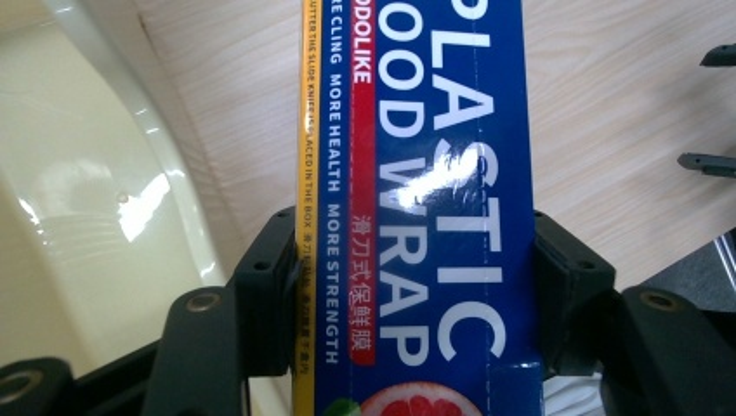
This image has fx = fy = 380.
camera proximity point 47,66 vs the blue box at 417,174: the blue box at 417,174
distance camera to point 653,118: 381mm
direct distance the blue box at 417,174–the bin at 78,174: 311mm
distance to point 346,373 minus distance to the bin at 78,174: -210mm
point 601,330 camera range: 75mm
